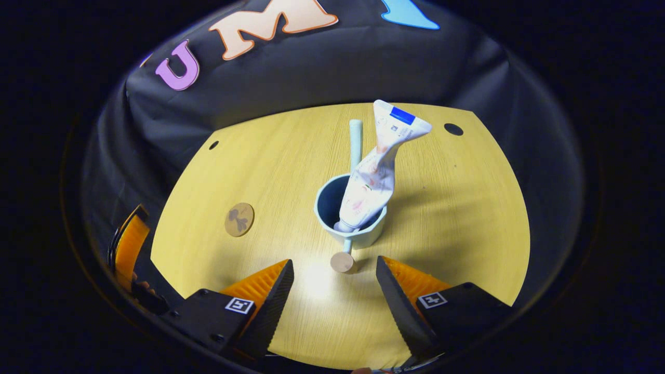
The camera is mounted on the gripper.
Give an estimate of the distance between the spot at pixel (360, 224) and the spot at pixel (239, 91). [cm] About 58.6 cm apart.
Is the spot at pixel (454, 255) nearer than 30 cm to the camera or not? Yes.
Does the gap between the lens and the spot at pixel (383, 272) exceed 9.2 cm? Yes.
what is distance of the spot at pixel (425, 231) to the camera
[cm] I'd say 21.6 cm.
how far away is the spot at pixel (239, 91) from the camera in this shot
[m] It's roughly 0.392 m from the lens.
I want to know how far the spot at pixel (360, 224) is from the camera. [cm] Roughly 16.3 cm from the viewpoint.
